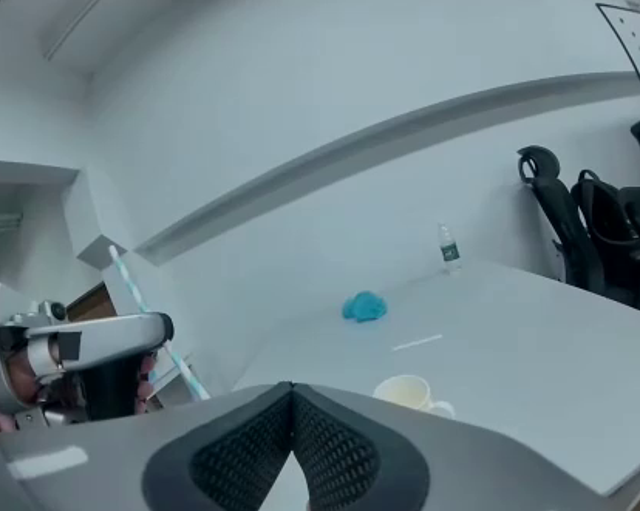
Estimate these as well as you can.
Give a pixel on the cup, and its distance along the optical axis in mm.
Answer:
(408, 391), 314 mm
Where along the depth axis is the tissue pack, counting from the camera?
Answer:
not in view
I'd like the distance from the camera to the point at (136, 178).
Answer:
~1205 mm
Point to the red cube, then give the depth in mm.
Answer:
not found
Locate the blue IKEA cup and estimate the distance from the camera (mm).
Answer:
not in this picture
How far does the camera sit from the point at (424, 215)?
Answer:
~1162 mm
